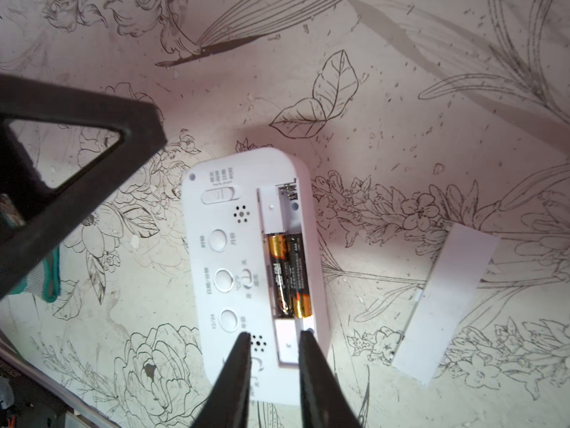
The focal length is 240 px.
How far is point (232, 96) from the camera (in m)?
0.187
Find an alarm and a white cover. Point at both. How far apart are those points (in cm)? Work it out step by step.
Alarm: pixel (256, 266), depth ~ 13.8 cm
White cover: pixel (445, 304), depth ~ 14.7 cm
Offset in the image plane ~ 11.7 cm
Depth offset = 14.7 - 13.8 = 0.9 cm
Distance = sqrt(offset in the image plane**2 + depth offset**2) = sqrt(11.7**2 + 0.9**2) = 11.7 cm
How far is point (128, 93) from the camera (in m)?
0.219
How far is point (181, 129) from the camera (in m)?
0.203
